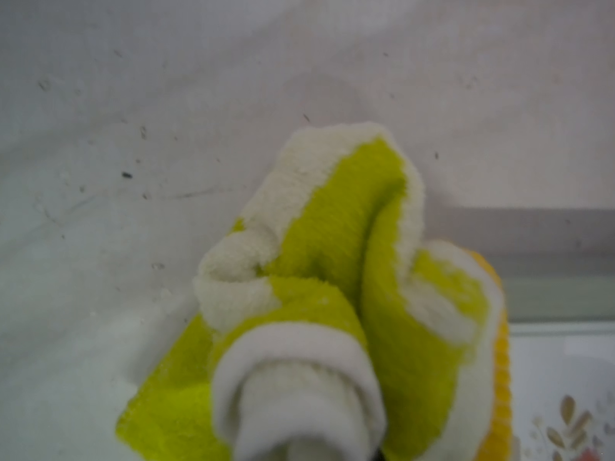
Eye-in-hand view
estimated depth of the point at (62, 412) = 12.6 cm
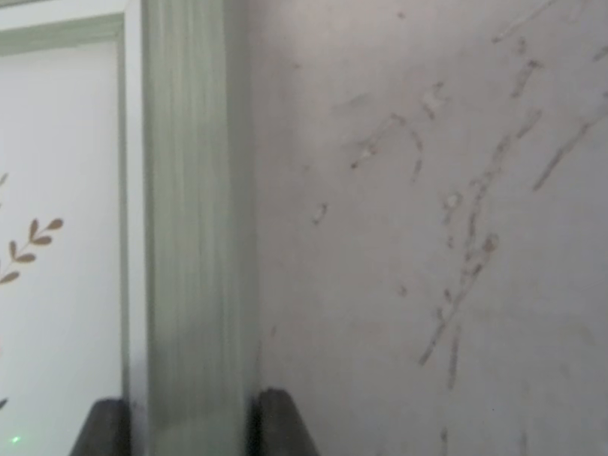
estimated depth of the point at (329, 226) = 10.4 cm
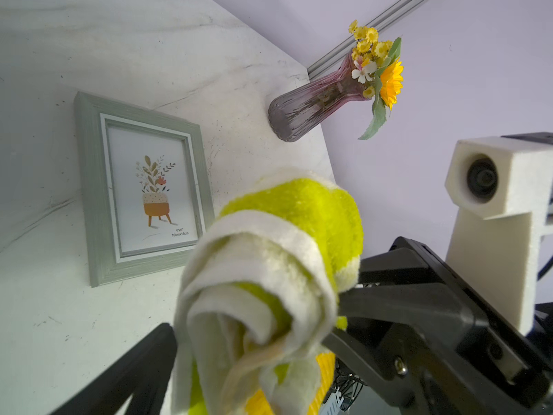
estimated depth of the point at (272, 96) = 56.6 cm
